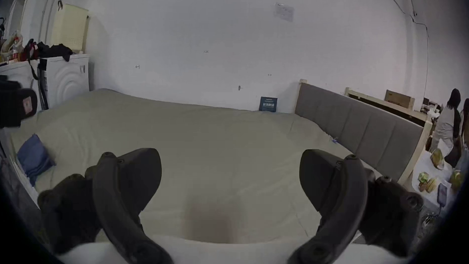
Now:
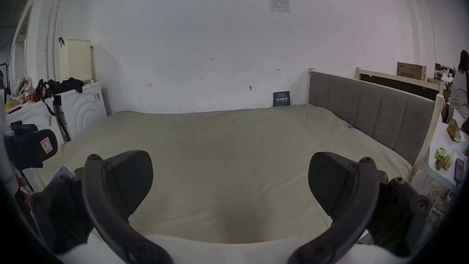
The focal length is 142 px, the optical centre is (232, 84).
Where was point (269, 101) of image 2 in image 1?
[255, 105]
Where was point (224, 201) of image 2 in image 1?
[199, 199]
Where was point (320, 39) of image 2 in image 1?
[316, 53]
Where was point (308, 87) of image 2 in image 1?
[297, 97]
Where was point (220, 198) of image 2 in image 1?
[195, 195]
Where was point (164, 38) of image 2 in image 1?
[162, 22]
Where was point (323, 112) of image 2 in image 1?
[308, 124]
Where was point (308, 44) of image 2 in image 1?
[304, 55]
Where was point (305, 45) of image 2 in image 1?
[300, 56]
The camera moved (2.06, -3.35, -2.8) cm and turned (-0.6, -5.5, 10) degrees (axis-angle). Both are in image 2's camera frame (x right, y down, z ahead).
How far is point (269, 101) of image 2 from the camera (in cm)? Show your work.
In image 1: (255, 105)
Lens distortion: small
Corrected for the turn = (255, 105) rotated by (0.6, 5.5, -10) degrees = (272, 98)
Parallax in x = 272 - 269 = 3 px, too small to triangulate
Depth: about 131.4 cm
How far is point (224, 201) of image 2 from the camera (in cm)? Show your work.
In image 1: (199, 199)
Lens distortion: too large to triangulate
Depth: about 36.2 cm
